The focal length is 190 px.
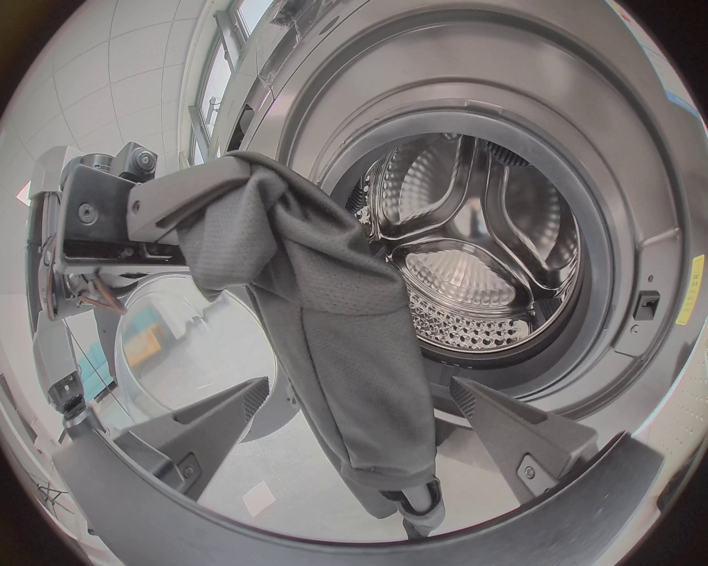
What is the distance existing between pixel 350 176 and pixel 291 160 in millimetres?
82

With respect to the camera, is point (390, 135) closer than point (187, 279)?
Yes

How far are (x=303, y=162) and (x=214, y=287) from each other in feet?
0.583

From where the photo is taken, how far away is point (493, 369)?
209mm

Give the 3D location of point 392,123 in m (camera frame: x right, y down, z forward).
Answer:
(0.027, -0.113, 0.111)

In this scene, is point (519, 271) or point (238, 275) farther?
point (519, 271)

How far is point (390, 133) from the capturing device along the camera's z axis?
4.56 inches

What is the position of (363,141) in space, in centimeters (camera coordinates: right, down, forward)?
(0.7, -11.2, 13.1)

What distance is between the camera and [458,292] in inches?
17.73

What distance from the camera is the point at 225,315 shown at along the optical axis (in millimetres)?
242

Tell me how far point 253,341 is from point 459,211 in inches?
17.68

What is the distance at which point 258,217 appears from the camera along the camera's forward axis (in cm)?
6.2

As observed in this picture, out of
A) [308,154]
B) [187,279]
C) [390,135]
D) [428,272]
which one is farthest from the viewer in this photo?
[428,272]

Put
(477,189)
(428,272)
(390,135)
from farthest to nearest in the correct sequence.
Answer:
(428,272)
(477,189)
(390,135)

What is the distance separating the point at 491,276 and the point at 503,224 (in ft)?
0.428

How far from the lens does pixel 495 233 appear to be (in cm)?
32.7

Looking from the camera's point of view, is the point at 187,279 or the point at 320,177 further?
the point at 187,279

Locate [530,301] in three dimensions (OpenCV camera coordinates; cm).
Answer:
(40.8, 4.6, 34.7)

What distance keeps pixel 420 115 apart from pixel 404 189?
36.0 centimetres

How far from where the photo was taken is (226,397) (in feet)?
0.220

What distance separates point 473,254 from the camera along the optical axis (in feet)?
1.279

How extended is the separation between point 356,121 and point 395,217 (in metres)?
0.373

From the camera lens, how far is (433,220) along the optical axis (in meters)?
0.410
